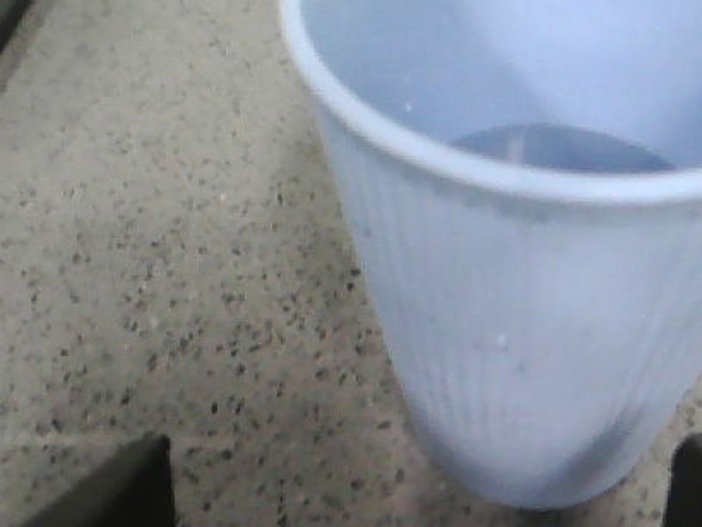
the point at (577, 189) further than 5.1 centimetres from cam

yes

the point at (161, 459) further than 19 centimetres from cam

no

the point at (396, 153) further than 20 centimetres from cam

no

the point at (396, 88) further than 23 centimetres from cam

no

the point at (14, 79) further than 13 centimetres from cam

yes

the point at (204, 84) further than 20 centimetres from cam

yes

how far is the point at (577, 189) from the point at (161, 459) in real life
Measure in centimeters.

They're about 6.4 centimetres apart.

